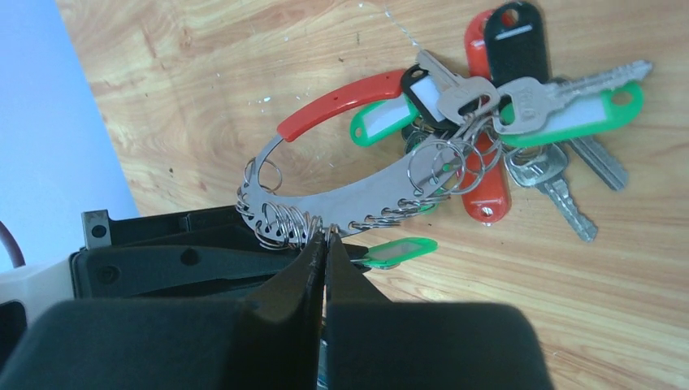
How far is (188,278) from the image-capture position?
16.0cm

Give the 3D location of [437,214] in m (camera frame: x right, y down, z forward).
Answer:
(0.058, 0.013, 0.209)

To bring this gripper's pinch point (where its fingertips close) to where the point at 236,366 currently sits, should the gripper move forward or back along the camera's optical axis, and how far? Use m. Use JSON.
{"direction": "back", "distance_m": 0.115}

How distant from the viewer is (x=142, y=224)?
0.18 meters

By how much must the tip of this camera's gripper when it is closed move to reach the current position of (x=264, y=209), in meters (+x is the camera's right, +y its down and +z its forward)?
(-0.034, -0.011, 0.034)

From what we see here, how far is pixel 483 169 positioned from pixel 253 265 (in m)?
0.12

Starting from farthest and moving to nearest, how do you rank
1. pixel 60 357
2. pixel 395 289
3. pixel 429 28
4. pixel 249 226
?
pixel 395 289 > pixel 249 226 > pixel 429 28 > pixel 60 357

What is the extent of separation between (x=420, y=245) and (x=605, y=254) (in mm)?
81

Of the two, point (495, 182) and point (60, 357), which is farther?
point (495, 182)

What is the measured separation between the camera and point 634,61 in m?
0.12

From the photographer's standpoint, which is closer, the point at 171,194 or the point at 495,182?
the point at 495,182

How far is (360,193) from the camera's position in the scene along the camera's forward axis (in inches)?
6.36

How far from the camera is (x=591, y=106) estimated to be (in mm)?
130

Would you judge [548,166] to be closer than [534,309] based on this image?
Yes

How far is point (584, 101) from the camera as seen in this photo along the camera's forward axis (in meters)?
0.13

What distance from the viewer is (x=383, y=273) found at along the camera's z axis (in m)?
0.26

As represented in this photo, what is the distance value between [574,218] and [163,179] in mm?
523

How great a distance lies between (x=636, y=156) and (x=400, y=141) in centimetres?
10.9

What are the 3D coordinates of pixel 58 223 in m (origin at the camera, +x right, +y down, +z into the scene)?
(-0.538, 0.059, 0.658)

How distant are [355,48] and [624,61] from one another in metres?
0.13

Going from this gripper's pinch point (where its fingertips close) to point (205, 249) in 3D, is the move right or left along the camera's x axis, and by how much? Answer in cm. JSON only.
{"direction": "left", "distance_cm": 5.7}

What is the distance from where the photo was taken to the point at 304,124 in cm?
19.5

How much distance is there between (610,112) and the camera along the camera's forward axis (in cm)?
12.6

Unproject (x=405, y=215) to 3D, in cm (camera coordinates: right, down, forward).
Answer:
(2.9, 1.0, 15.8)

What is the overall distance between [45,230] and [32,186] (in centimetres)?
8.5

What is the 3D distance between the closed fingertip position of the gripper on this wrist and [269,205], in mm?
47

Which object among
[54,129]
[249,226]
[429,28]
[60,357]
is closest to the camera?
[60,357]
